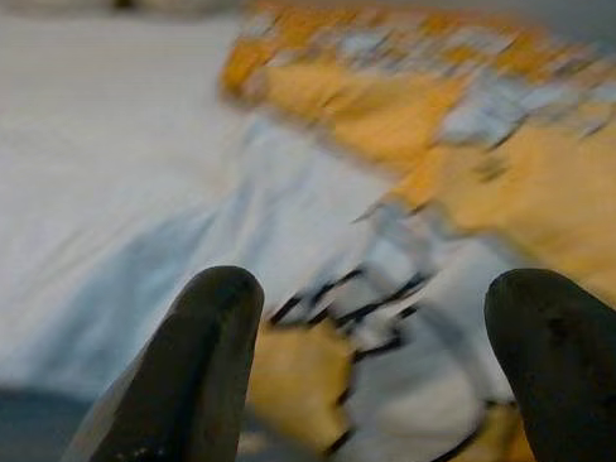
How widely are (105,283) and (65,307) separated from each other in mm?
28

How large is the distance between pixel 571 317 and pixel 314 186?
381mm

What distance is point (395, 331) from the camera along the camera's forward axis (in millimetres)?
317

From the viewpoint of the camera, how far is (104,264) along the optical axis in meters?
0.350

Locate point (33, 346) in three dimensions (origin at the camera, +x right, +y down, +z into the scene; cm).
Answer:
(-15.8, 6.7, 30.3)

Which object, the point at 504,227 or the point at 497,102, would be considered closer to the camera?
the point at 504,227

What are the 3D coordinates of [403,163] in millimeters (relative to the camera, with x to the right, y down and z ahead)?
(88, -61, 471)

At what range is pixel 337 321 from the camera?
320 millimetres

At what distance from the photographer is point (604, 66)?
0.891 m

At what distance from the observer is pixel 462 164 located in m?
0.417

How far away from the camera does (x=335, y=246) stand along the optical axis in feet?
1.205

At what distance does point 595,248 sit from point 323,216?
0.639 feet

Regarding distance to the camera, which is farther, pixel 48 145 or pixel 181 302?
pixel 48 145

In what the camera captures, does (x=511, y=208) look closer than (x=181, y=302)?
No

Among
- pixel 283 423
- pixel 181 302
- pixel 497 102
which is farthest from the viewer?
pixel 497 102

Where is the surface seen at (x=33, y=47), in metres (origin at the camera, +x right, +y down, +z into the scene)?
(-0.469, -0.314, 0.914)

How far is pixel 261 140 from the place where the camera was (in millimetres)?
534

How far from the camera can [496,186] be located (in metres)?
0.390

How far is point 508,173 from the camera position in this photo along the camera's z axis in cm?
40.0

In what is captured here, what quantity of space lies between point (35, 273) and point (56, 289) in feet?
0.084

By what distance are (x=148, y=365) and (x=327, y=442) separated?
0.266 metres

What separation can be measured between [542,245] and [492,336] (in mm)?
267

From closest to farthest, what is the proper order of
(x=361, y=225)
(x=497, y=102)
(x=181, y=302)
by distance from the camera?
1. (x=181, y=302)
2. (x=361, y=225)
3. (x=497, y=102)
